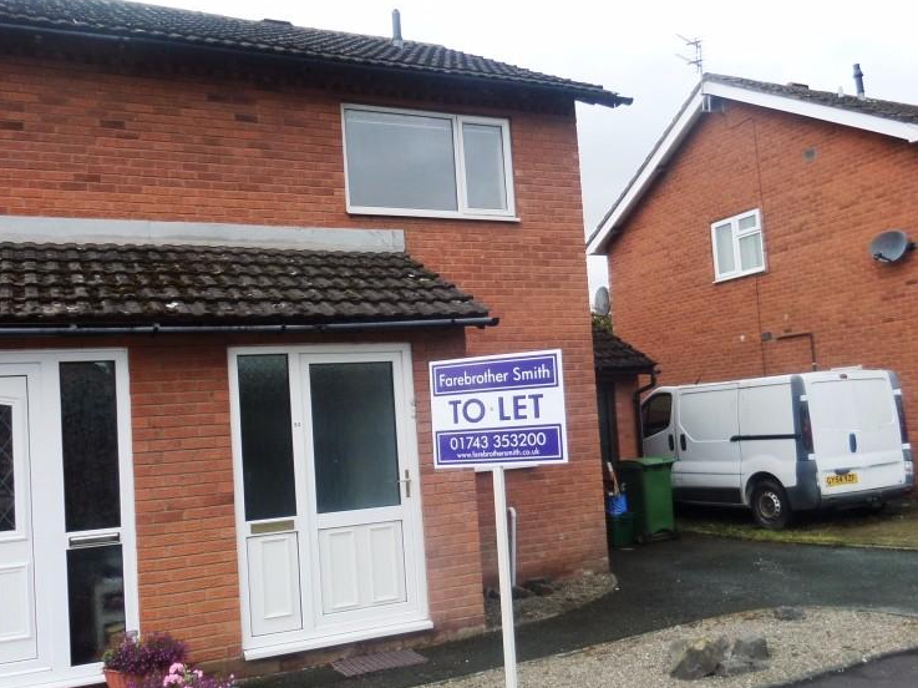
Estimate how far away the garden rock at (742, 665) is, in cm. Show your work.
Endpoints: (722, 667), (768, 662)
Actual span ≈ 27.0 cm
Span in pixels = √((768 - 722)² + (667 - 662)²) = 46 px
Focal length ≈ 880 px
Depth = focal length × actual span / span in pixels = 880 × 27.0 / 46 = 516.5 cm
